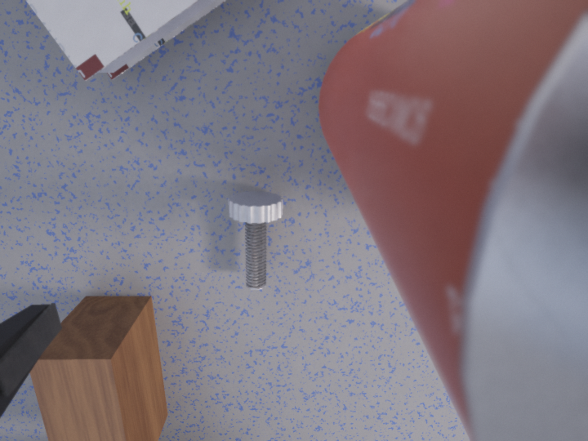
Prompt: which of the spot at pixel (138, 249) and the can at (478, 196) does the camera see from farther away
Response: The spot at pixel (138, 249)

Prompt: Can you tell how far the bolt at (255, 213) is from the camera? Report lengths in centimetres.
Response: About 13.5 centimetres

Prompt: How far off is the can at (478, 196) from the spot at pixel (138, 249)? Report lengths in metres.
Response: About 0.158 metres

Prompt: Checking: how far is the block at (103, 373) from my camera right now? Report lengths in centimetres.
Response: About 13.2 centimetres

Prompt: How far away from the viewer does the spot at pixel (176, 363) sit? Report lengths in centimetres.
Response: About 17.9 centimetres

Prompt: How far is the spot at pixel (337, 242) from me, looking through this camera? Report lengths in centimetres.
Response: About 15.9 centimetres

